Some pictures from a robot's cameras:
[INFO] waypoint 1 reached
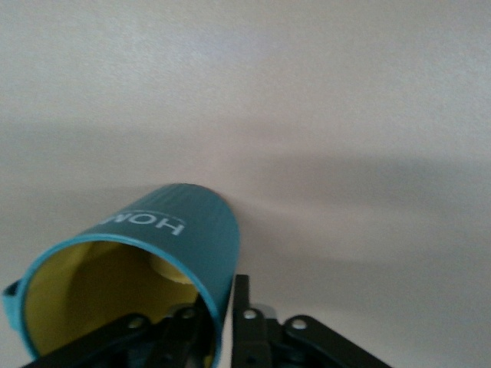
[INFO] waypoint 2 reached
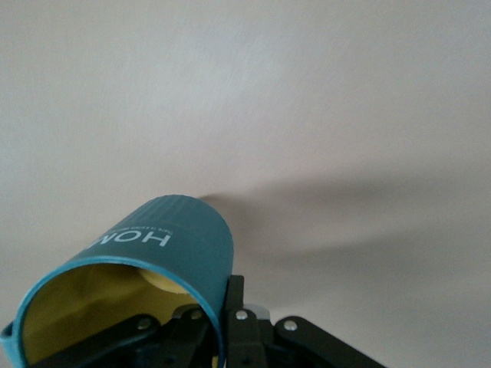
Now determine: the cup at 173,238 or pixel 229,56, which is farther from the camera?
pixel 229,56
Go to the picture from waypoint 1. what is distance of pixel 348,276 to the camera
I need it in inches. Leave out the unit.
8.1
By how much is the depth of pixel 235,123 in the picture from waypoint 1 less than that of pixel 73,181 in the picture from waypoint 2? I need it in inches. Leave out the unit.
3.2
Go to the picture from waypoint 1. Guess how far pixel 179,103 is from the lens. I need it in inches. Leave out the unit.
7.4
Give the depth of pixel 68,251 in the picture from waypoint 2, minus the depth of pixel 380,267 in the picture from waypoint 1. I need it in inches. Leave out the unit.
3.2
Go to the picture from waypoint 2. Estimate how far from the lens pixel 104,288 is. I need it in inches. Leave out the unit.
6.7
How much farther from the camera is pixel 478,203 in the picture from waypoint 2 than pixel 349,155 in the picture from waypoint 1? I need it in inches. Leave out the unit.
1.7
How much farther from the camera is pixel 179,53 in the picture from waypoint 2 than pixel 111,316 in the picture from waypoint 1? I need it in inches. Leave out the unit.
2.9
